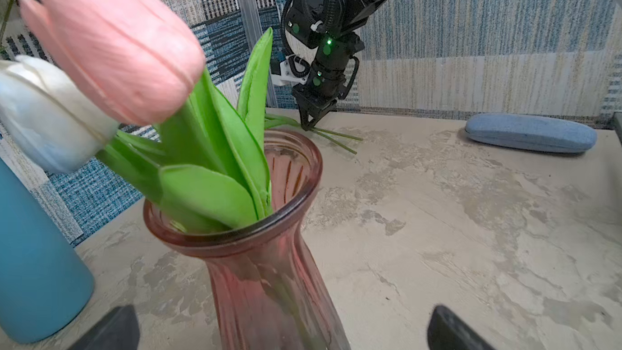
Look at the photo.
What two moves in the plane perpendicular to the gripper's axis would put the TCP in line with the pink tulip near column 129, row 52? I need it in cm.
The in-plane displacement from the gripper axis to the pink tulip near column 129, row 52 amounts to 3.6 centimetres left and 7.4 centimetres up.
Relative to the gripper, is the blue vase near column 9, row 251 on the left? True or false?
true
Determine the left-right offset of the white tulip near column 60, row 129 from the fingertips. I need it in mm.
76 millimetres left to line up with the white tulip near column 60, row 129.
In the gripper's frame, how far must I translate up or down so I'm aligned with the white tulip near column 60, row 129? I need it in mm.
The TCP, moving up or down in the gripper frame to center on the white tulip near column 60, row 129, needs to go 45 millimetres up.
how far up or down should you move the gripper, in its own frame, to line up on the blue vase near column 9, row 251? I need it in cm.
The gripper's vertical error to the blue vase near column 9, row 251, expressed in its own frame, is 14.9 centimetres down.
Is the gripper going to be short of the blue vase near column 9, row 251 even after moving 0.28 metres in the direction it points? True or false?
false
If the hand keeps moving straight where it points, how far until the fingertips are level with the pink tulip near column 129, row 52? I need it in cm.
1.6 centimetres from the fingertips.
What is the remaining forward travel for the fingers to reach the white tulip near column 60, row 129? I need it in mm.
39 millimetres ahead.
